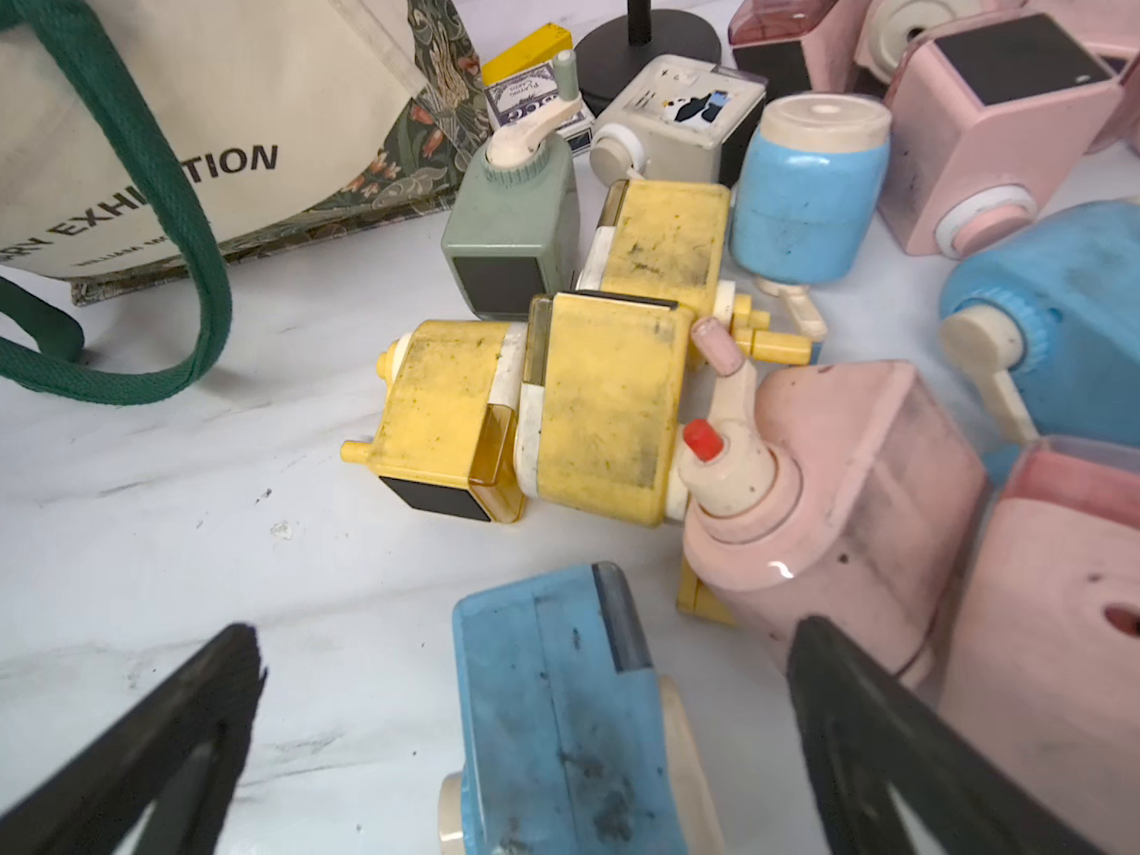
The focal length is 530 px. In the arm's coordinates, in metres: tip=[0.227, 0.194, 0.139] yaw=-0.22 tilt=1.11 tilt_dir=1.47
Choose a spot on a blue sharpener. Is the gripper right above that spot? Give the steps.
Blue sharpener: at (555, 713)
Spot straight below the gripper: (577, 705)
Gap right in the picture ≈ -0.007 m
Gap up in the picture ≈ -0.002 m
Picture right, in the arm's axes = (cos(yaw), sin(yaw)) = (cos(-0.22), sin(-0.22)) = (0.976, -0.218)
Picture up, in the arm's axes = (-sin(yaw), cos(yaw)) = (0.218, 0.976)
Move = gap right × picture right + gap up × picture up = -0.007 × (0.976, -0.218) + (-0.002) × (0.218, 0.976) = (-0.007, 0.000) m
Target = tip + move = (0.227, 0.194) + (-0.007, 0.000) = (0.220, 0.194) m
Length of the move = √((-0.007)² + 0.000²) = 0.007 m
Lined up (within 0.02 m)? 0.007 < 0.02, so yes
